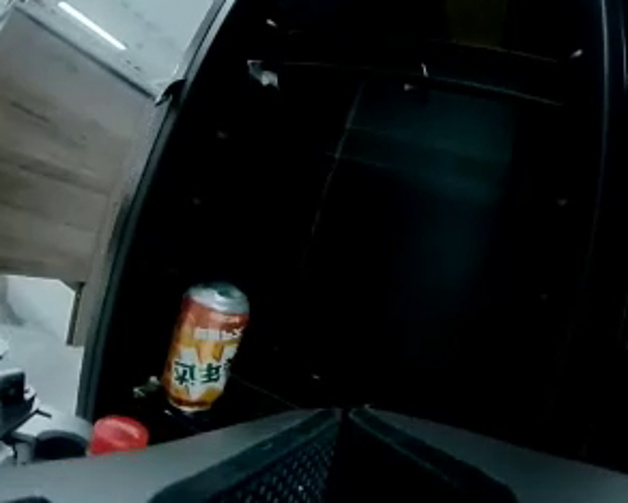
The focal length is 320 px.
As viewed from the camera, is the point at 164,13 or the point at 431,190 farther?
the point at 164,13

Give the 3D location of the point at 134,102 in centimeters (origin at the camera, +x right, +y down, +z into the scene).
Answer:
(-51.7, -41.9, 82.5)

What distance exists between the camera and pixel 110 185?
2.814 feet

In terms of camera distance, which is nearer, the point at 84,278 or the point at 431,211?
the point at 431,211

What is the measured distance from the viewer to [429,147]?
47.1 centimetres

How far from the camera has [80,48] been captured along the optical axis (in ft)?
2.092

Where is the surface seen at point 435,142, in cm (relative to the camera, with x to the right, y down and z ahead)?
(18.8, -17.1, 46.9)

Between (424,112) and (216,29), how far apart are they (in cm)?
35.0

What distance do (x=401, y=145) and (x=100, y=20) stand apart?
5.660 metres

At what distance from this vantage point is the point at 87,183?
0.789m

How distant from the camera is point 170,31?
415.3cm

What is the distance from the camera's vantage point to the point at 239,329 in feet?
0.939

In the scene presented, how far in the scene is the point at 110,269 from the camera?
263mm

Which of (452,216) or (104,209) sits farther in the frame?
(104,209)

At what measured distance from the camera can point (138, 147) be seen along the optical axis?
0.893m

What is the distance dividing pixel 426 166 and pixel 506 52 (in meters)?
0.232

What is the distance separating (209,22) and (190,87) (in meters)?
0.082
